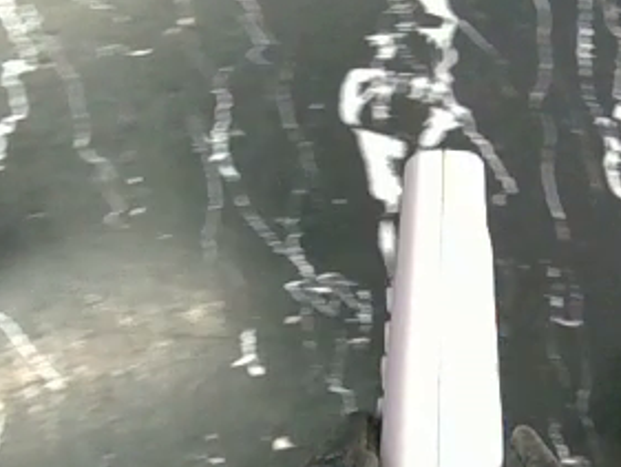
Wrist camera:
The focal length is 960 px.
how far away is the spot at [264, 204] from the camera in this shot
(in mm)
322
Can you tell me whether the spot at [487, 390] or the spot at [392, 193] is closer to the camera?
spot at [487, 390]
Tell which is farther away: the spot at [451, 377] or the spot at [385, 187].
spot at [385, 187]
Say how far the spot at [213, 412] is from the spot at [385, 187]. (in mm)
102
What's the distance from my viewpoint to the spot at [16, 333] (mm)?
279
